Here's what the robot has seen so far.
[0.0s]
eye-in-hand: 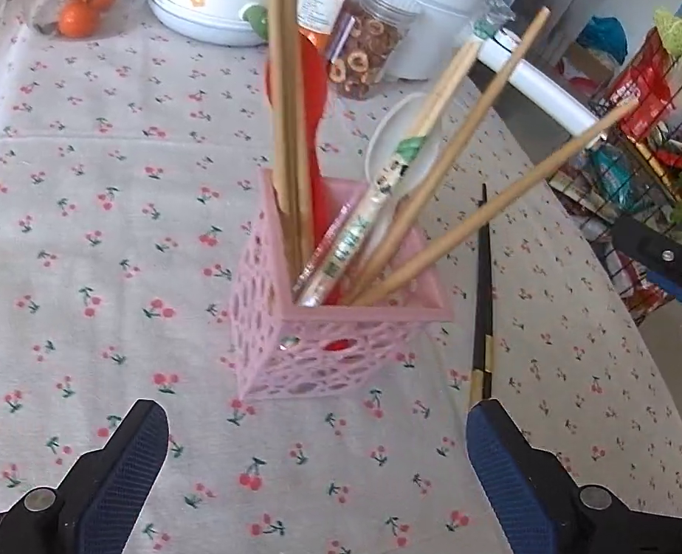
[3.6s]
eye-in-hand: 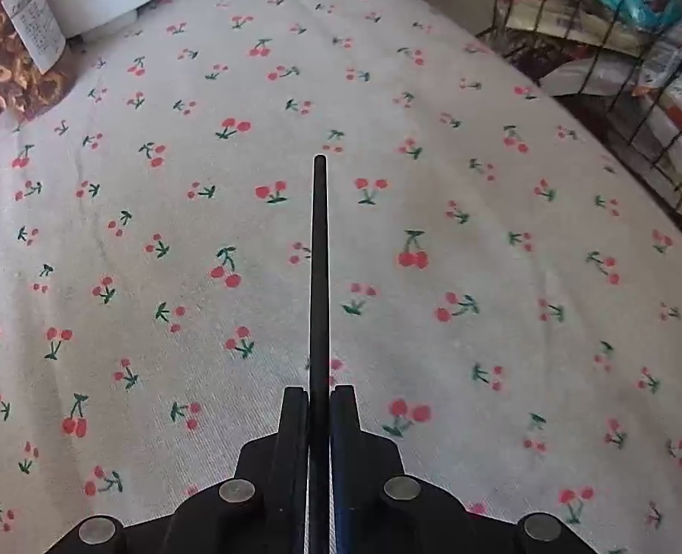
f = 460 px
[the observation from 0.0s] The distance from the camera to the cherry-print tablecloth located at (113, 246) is 25.5 centimetres.
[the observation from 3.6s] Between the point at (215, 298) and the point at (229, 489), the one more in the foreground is the point at (229, 489).
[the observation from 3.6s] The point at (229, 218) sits 18.9 centimetres from the camera.
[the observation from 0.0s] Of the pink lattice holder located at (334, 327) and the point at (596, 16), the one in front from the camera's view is the pink lattice holder located at (334, 327).
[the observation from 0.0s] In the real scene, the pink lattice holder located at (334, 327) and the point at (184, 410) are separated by 9.9 centimetres, point to point.
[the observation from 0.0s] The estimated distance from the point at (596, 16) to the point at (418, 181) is 292.9 centimetres.
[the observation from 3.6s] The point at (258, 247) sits 18.3 centimetres from the camera.
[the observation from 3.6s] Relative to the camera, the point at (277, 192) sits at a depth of 19.5 centimetres.
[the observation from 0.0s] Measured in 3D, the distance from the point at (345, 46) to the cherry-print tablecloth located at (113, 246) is 30.2 centimetres.
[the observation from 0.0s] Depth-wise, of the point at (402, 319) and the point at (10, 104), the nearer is the point at (402, 319).
